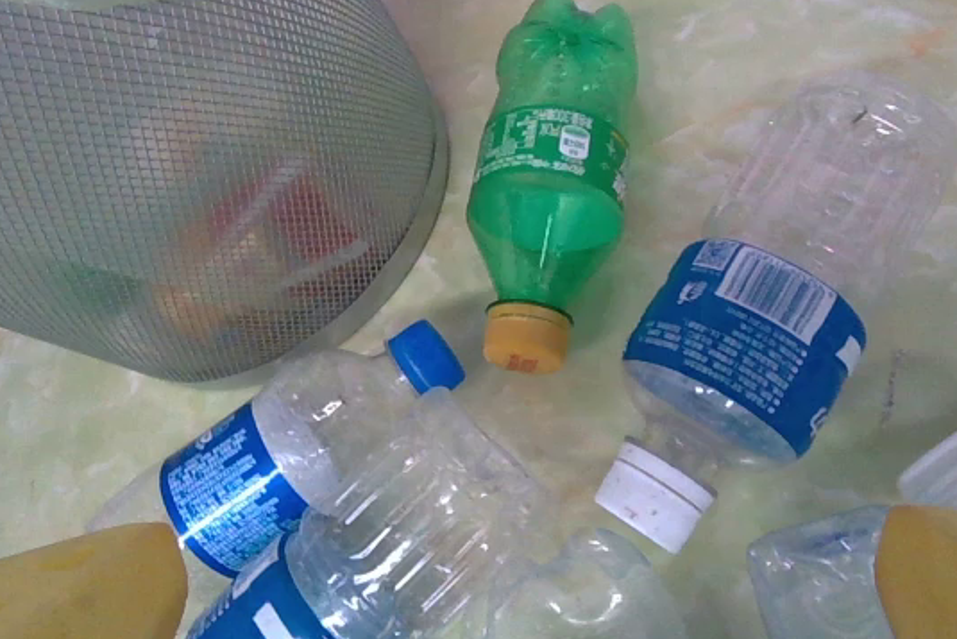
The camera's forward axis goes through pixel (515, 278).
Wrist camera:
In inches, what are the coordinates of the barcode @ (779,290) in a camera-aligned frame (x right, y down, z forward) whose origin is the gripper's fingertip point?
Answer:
(2.9, -1.3, 4.1)
